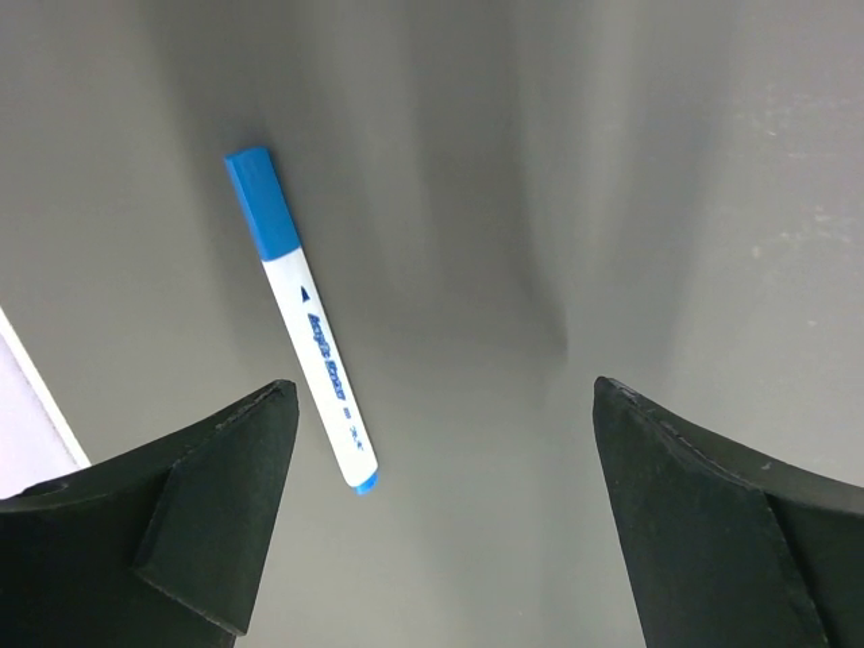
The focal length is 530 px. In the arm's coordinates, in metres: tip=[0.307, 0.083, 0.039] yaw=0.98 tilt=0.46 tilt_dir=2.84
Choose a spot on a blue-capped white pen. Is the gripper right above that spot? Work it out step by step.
Blue-capped white pen: pixel (250, 168)
Going straight down, the gripper lands at: (453, 354)
Gap right in the image ≈ -0.054 m
Gap up in the image ≈ 0.059 m
Image right, in the arm's axes = (cos(yaw), sin(yaw)) = (cos(0.98), sin(0.98)) = (0.557, 0.830)
Image up, in the arm's axes = (-sin(yaw), cos(yaw)) = (-0.830, 0.557)
Move = gap right × image right + gap up × image up = -0.054 × (0.557, 0.830) + 0.059 × (-0.830, 0.557) = (-0.079, -0.012) m
New position = tip + move = (0.307, 0.083) + (-0.079, -0.012) = (0.228, 0.071) m
Distance to move = √((-0.079)² + (-0.012)²) = 0.080 m
Lined up (within 0.02 m)? 0.080 ≥ 0.02, so no
